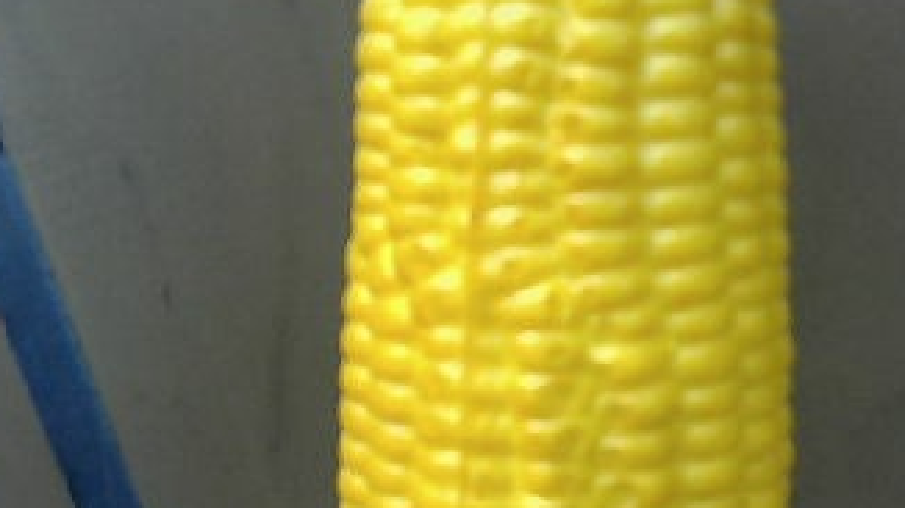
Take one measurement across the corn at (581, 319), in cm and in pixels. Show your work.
Physical size ≈ 4.5 cm
Edges: (345, 319), (787, 319)
Size in pixels = 787 - 345 = 442 px
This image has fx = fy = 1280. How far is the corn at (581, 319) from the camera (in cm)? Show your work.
Distance = focal length × physical size / size in pixels = 1280 × 4.5 / 442 = 13.0 cm
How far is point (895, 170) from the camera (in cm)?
17.1
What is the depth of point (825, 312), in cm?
17.7
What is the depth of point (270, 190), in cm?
17.7
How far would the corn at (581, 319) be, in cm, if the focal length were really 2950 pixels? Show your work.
Distance = focal length × physical size / size in pixels = 2950 × 4.5 / 442 = 30.0 cm
